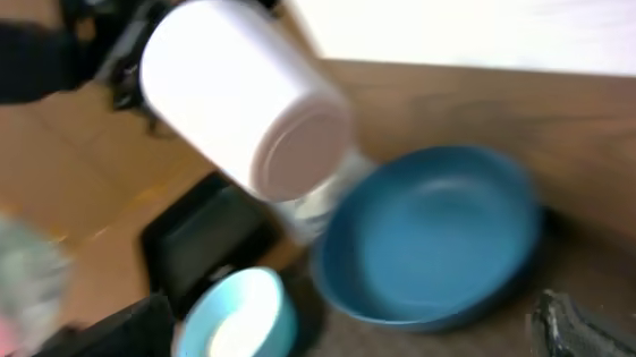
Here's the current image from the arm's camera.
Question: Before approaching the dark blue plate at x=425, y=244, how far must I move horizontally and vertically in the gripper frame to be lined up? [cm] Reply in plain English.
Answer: The sideways and vertical offset from the gripper's axis to the dark blue plate at x=425, y=244 is 7.7 centimeters to the right and 12.8 centimeters down.

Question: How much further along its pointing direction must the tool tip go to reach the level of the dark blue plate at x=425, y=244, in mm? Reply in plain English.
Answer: The forward distance from the fingertips along the gripper's axis to the dark blue plate at x=425, y=244 is 236 millimeters.

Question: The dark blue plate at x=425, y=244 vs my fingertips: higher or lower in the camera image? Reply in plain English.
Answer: In the camera image, the dark blue plate at x=425, y=244 appears higher than the fingertips.

